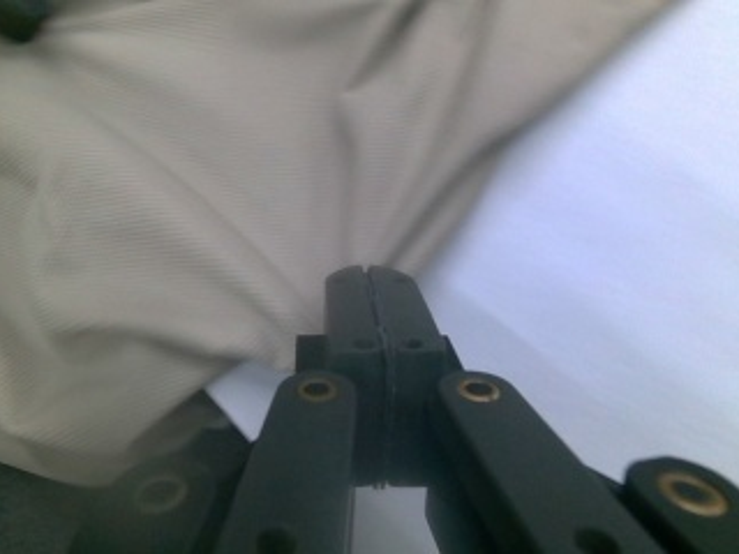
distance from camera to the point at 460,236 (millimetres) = 124
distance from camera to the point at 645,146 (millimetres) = 153
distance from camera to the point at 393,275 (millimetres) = 103
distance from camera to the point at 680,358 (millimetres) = 132
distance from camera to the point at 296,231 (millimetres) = 118
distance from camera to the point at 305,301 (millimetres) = 108
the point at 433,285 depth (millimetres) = 118
